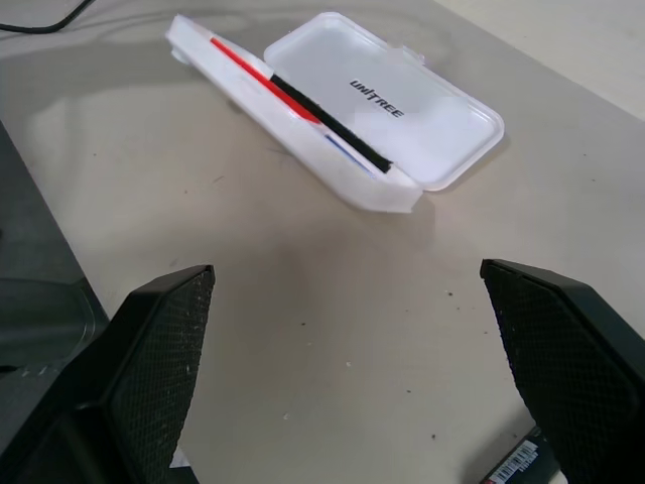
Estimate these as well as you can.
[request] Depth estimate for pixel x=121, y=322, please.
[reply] It's about 6.7 cm away.
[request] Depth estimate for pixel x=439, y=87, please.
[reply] It's about 33.5 cm away.
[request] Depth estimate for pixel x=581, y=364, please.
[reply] It's about 6.5 cm away.
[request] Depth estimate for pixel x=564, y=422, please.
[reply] It's about 7.0 cm away.
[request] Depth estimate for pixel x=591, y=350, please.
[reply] It's about 6.3 cm away.
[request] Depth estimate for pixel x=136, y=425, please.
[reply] It's about 6.1 cm away.
